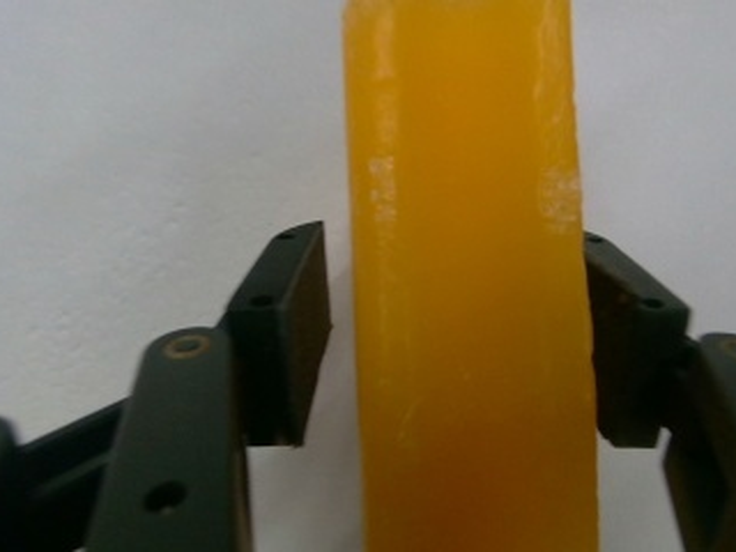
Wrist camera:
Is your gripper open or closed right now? My gripper is open, with its dark fingers on either side of the bar.
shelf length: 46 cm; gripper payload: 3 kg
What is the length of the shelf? The shelf is 46 cm long.
What's the distance from my viewpoint to the point at (58, 281) in cm? Roughly is fine. Just the number. 14
Tell me the distance from the camera to the glossy orange bar @ (468, 286). Report lengths in cm. Roughly is fine. Just the number. 7
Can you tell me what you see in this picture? I see a shiny orange-yellow bar between two dark gripper fingers, against a plain white background.
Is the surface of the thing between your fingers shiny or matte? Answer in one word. Shiny
If you measured straight from the glossy orange bar @ (468, 286) to the point at (10, 37) with a ruler, what would you get in cm? Roughly is fine. Just the number. 14
